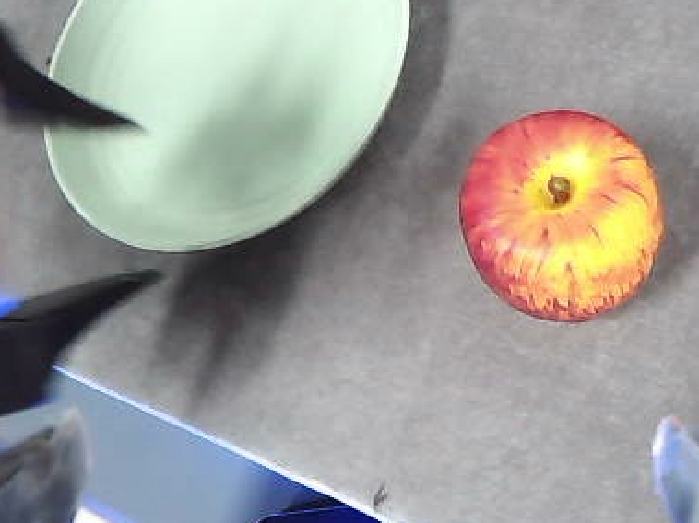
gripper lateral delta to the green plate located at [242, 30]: Left 3 inches
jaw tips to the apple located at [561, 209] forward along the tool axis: 6 inches
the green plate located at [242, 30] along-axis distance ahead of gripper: 13 inches
